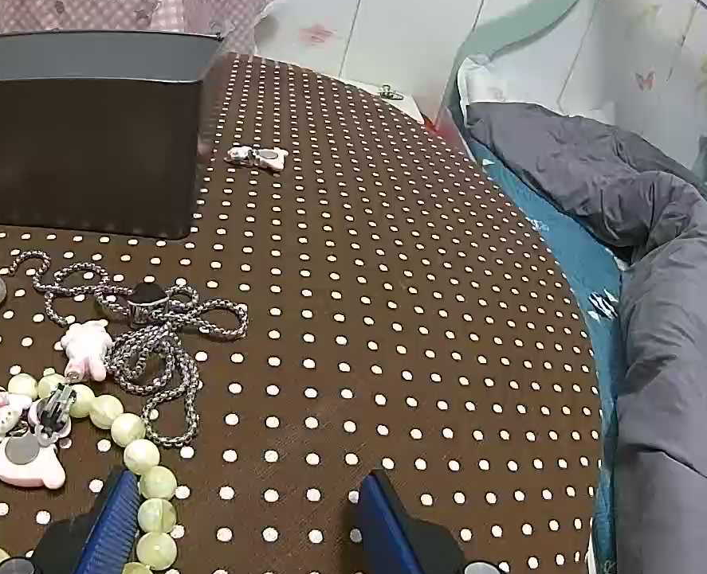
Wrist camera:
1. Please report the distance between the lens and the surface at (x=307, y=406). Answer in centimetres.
14.7 cm
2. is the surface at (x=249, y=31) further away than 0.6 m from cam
yes
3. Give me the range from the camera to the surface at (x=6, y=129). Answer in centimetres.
14.6 cm
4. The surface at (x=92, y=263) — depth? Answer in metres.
0.166 m
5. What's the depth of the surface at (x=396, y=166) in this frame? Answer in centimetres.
31.3 cm
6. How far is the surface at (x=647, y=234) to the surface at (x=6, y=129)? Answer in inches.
45.2 in
